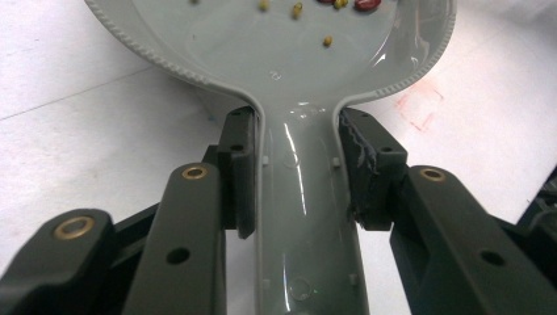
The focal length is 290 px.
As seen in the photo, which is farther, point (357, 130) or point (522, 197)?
point (522, 197)

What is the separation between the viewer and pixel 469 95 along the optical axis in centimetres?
22.3

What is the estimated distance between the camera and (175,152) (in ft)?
0.463

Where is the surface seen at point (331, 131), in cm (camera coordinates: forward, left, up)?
(9.9, -1.8, 0.9)

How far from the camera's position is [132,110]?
143 millimetres

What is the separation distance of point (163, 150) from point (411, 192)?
0.114 metres

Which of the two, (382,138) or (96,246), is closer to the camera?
(96,246)

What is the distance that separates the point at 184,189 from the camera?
0.068 metres

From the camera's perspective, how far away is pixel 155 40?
0.359 ft

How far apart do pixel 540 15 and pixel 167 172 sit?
41.5 centimetres

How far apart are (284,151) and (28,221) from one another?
0.107 m

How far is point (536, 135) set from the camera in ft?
0.746

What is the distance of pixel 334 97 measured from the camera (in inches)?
4.30

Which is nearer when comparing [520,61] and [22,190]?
[22,190]

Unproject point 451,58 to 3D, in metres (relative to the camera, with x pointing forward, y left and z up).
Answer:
(0.234, -0.143, 0.082)

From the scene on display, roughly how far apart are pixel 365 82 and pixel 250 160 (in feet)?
0.231

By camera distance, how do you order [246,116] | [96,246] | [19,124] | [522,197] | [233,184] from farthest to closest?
[522,197], [19,124], [246,116], [233,184], [96,246]

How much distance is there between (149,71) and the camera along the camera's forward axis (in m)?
0.155

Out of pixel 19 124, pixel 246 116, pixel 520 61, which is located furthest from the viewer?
pixel 520 61

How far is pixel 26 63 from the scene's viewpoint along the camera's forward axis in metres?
0.137

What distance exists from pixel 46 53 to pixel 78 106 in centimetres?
3.5

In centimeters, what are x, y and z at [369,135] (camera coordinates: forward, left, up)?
(8.3, -2.7, 0.6)

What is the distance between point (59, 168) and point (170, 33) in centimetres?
7.6
